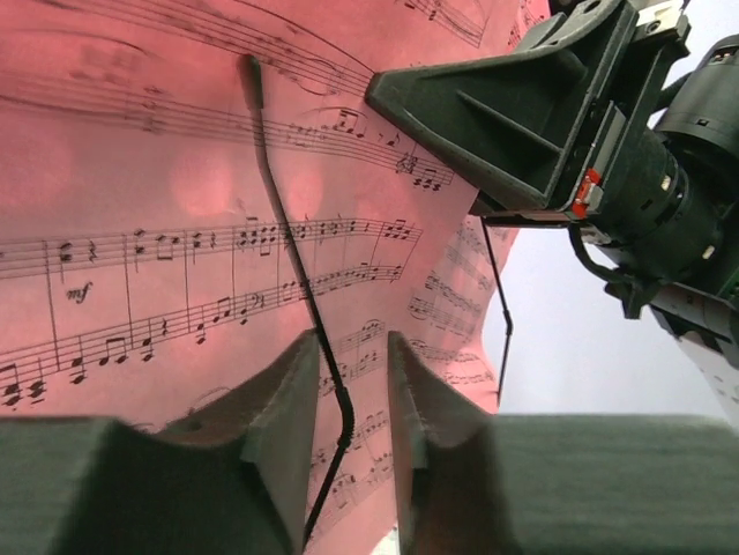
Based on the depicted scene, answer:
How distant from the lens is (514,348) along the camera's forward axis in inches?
27.93

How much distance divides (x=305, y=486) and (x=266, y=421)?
0.046 m

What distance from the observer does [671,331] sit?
30.1 cm

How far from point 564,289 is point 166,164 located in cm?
65.7

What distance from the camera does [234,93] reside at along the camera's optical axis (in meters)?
0.124

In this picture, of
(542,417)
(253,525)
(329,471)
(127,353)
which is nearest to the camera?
(542,417)

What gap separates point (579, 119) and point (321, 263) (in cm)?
11.7

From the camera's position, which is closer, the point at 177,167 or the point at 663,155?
the point at 177,167

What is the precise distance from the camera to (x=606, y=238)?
0.228 m

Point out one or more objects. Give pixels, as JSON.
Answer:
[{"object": "black wire page holder", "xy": [283, 221]}]

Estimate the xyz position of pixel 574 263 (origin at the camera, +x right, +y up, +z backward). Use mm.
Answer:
(298, 30, -668)

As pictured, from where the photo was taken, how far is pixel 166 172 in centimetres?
11.8

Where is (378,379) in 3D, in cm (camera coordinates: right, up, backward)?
(0.2, -4.8, -22.7)

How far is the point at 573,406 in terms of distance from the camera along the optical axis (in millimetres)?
685

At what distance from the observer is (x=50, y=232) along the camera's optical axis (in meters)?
0.100

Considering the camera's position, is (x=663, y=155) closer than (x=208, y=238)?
No

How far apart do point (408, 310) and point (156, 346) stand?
5.35 inches

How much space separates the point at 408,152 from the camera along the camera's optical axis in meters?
0.174
